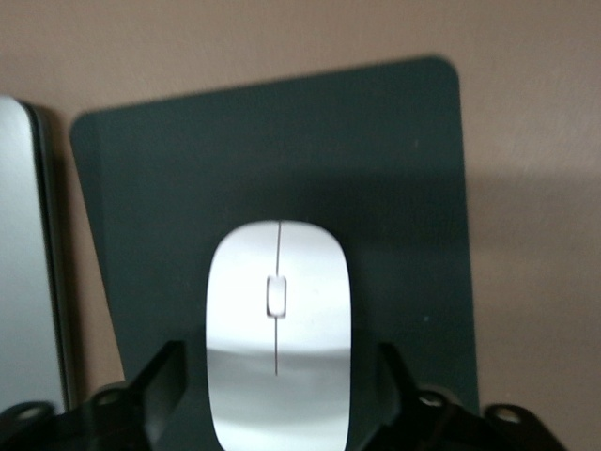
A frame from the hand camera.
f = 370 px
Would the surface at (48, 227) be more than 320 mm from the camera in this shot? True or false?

false

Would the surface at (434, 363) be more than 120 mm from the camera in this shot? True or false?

true

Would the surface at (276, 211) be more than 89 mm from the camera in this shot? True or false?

true

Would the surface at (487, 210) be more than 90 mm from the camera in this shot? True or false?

true

